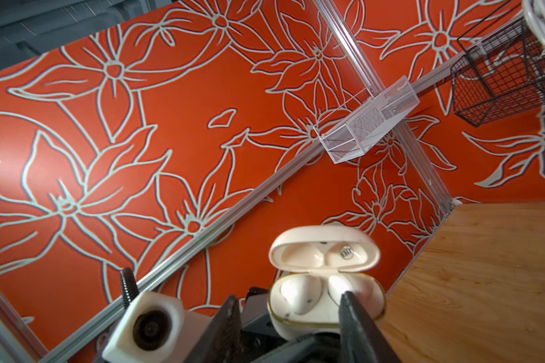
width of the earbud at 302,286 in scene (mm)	17
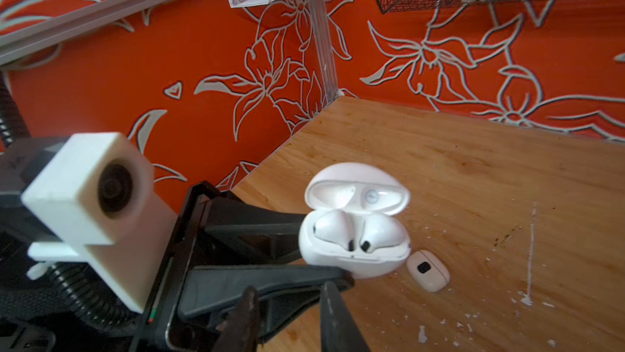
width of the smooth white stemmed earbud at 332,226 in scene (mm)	17
